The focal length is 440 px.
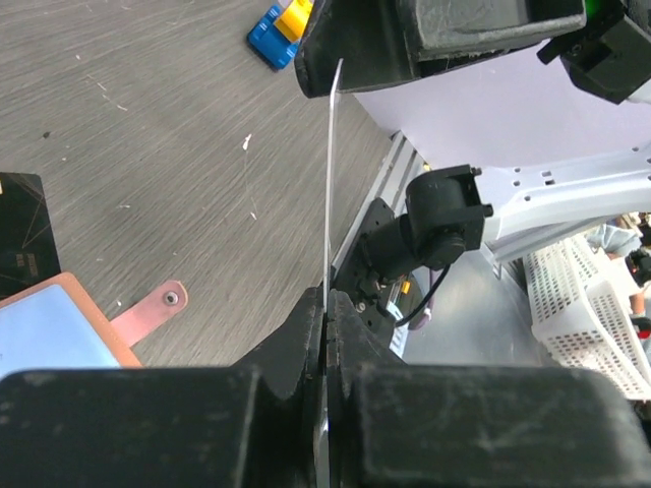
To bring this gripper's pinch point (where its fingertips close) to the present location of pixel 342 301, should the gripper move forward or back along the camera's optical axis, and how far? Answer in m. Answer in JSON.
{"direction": "back", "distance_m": 0.022}

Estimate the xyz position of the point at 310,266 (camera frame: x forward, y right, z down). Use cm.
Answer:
(45.5, -1.5, 2.4)

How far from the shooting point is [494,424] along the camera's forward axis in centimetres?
3.1

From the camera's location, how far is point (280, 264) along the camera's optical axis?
1.392 ft

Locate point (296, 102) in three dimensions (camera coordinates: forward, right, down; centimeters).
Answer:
(56.9, -3.8, -18.4)

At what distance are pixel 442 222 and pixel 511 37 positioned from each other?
290mm

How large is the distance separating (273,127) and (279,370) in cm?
46.1

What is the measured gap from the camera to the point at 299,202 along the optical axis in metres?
0.486

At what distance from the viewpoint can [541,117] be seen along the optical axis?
0.651m

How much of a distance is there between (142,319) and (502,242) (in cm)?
65.6

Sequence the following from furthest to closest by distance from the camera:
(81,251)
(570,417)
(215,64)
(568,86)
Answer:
(568,86) > (215,64) > (81,251) > (570,417)

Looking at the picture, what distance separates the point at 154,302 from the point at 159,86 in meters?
0.220

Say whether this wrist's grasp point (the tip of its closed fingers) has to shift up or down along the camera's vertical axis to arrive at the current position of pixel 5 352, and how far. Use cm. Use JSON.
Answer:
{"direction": "down", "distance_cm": 4.0}

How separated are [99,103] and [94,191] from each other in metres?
0.086

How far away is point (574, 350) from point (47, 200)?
0.785 m

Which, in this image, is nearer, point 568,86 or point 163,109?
point 163,109

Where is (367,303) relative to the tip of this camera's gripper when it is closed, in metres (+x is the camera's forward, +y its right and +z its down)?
(0.331, 0.048, 0.046)

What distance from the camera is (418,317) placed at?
54.4 centimetres

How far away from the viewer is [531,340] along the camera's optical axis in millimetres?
778

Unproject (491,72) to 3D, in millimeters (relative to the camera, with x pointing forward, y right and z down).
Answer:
(635, 242, -250)

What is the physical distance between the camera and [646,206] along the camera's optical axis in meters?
0.407

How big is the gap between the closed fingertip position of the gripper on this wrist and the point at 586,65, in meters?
0.222

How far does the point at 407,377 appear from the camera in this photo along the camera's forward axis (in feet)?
0.111

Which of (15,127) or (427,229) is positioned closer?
(15,127)

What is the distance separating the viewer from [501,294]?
76.9cm

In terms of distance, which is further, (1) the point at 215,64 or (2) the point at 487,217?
(1) the point at 215,64

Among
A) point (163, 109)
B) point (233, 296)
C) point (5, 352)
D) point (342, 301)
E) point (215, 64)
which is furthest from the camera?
point (215, 64)
